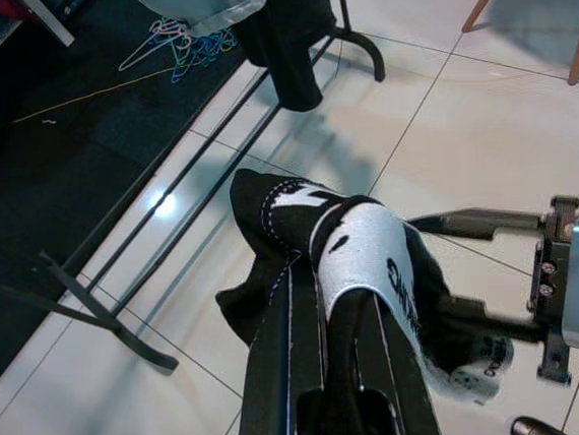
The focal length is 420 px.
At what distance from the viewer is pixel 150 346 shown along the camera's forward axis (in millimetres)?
1057

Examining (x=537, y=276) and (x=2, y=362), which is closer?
(x=537, y=276)

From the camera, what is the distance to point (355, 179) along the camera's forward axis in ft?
3.679

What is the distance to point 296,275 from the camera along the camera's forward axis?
0.090 m

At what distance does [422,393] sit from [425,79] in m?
1.283

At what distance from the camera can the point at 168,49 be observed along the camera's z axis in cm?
152.5

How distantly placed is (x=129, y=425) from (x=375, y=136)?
96.6 cm

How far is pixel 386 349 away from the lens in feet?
0.237

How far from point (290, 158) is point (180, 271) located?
0.443m

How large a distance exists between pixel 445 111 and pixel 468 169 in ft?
0.655

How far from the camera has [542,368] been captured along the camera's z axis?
22.6 centimetres

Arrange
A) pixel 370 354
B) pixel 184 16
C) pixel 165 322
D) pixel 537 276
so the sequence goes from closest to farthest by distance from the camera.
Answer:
pixel 370 354 < pixel 537 276 < pixel 184 16 < pixel 165 322

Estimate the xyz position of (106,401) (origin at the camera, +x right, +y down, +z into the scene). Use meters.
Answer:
(-0.450, 0.453, 1.024)

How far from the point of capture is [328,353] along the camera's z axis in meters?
0.074

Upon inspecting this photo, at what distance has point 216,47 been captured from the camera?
4.774ft

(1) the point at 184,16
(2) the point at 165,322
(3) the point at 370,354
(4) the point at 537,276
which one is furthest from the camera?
(2) the point at 165,322

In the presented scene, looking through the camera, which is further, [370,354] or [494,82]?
[494,82]

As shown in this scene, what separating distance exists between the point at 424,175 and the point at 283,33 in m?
0.534

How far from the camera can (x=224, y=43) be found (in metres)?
1.455

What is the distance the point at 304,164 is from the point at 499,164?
0.514 metres

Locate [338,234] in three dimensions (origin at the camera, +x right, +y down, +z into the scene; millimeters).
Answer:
(12, 4, 100)

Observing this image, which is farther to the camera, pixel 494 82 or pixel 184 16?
pixel 494 82

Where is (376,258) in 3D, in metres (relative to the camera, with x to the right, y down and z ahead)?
(0.019, 0.009, 0.091)
